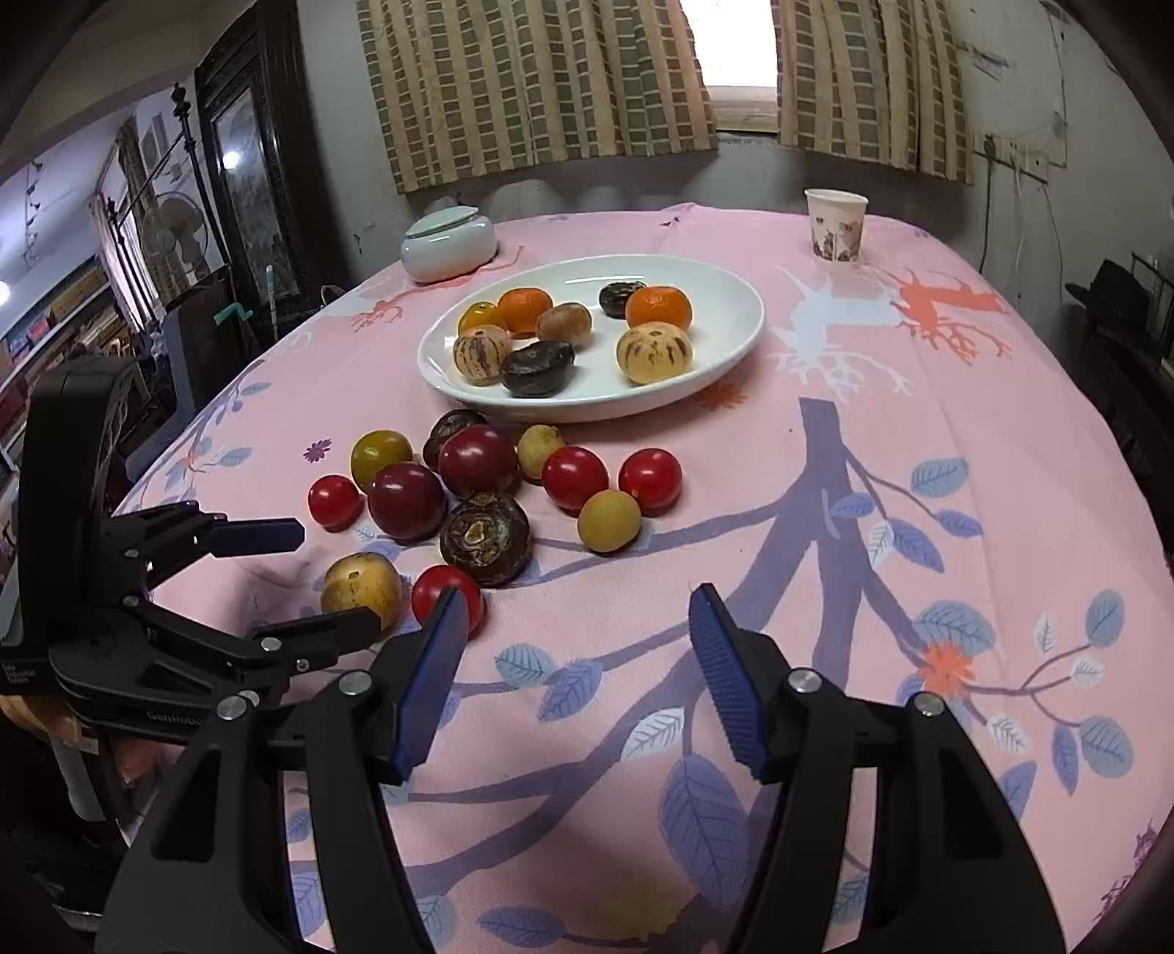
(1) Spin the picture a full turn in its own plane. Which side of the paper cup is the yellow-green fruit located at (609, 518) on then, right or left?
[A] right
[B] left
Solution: B
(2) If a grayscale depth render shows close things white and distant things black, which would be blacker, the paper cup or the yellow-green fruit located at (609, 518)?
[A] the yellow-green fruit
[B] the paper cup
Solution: B
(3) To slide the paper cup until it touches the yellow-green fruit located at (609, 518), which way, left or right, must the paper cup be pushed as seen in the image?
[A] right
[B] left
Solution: B
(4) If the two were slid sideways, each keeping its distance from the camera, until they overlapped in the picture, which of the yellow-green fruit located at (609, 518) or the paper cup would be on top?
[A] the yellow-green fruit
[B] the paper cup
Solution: A
